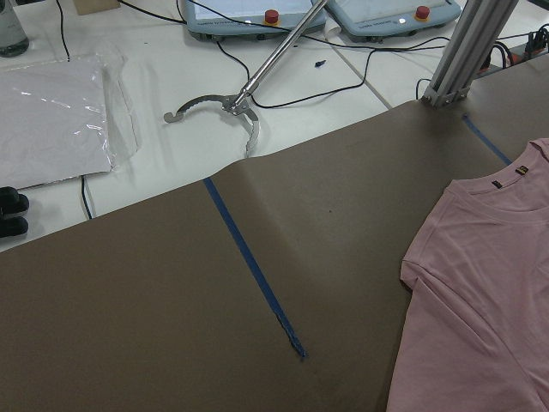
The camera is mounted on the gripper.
1. What's the camera's distance to pixel 544,82?
(A) 44 cm
(B) 67 cm
(B)
2. Tell me the distance from the camera to pixel 224,394.
(A) 66 cm
(B) 38 cm
(B)
3. Which one is closer up, pixel 383,269 or pixel 89,169?
(A) pixel 383,269
(B) pixel 89,169
(A)
4. What depth would a depth sensor at the camera report for pixel 506,396?
(A) 64 cm
(B) 39 cm
(B)
